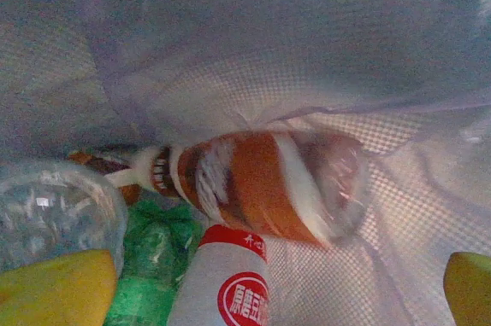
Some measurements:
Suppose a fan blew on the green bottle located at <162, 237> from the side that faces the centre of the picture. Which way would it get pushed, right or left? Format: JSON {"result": "left"}
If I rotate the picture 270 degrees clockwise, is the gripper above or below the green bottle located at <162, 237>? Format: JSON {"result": "above"}
